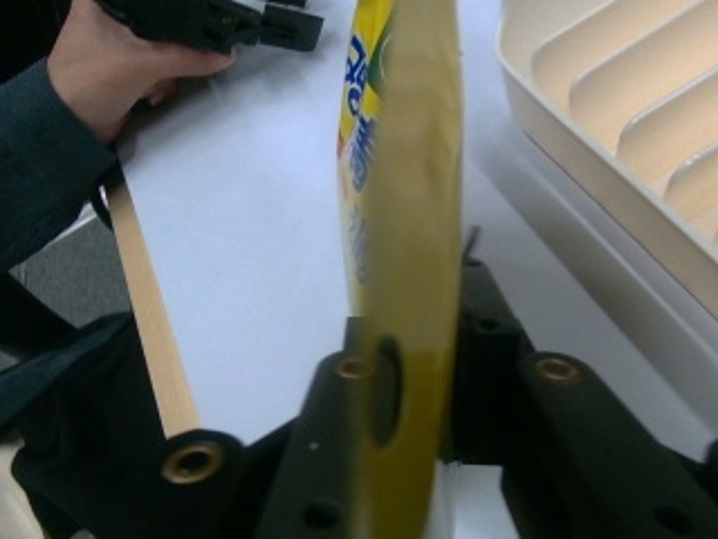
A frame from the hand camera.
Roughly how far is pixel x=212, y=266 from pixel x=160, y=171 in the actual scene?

Roughly 0.097 m

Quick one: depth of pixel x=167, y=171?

Roughly 0.338 m

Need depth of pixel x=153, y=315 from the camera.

Roughly 0.294 m

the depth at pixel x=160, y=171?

Roughly 0.341 m

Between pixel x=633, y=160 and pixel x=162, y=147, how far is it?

Roughly 0.299 m

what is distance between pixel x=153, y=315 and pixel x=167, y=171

Roughly 0.104 m

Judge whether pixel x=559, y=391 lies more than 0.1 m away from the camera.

No

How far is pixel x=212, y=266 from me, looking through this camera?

Roughly 0.289 m

